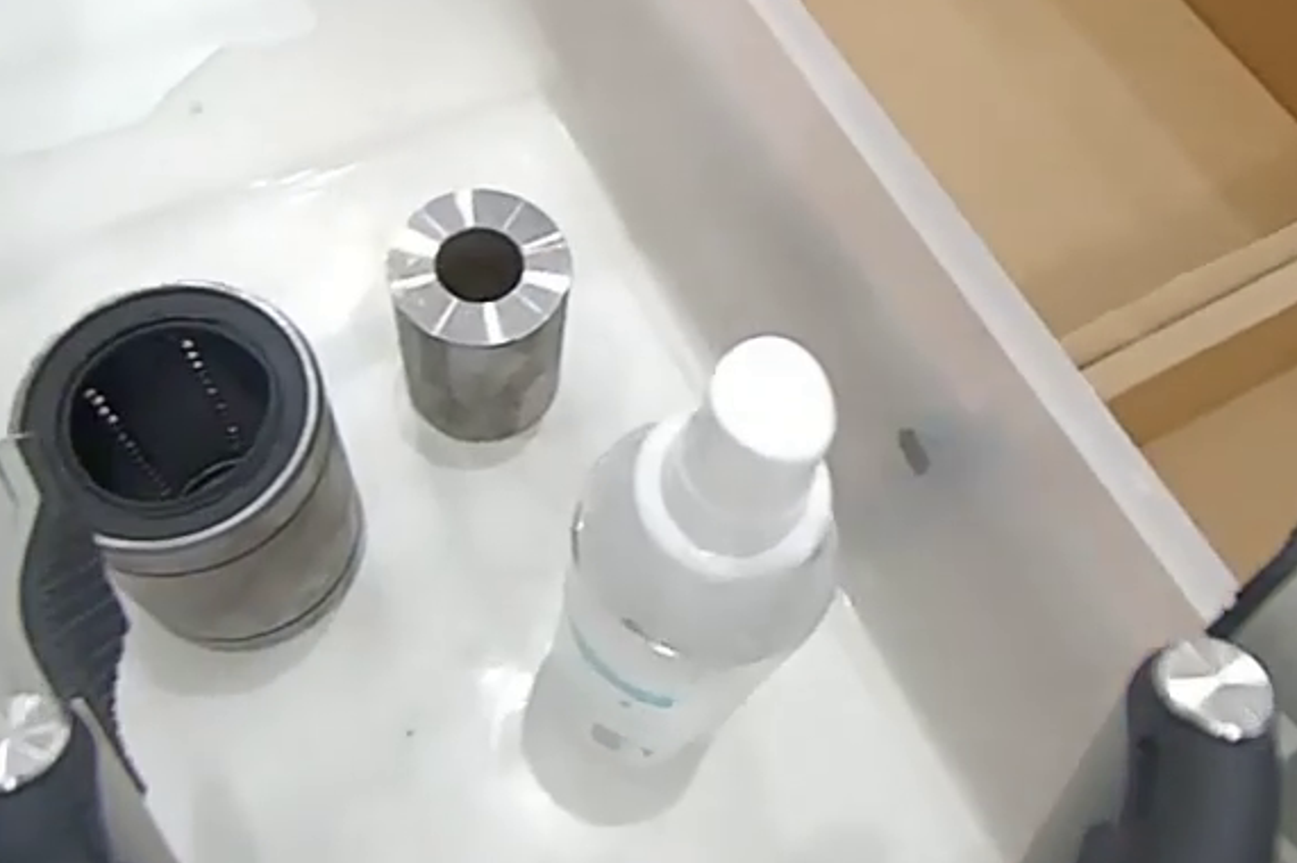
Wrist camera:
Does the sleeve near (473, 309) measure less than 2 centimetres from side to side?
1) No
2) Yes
1) No

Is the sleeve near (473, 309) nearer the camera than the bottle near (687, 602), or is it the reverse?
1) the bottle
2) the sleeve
1) the bottle

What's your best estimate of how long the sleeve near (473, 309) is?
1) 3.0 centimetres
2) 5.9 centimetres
2) 5.9 centimetres

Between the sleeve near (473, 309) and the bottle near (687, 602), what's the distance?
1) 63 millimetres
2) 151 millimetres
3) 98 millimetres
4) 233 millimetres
3) 98 millimetres

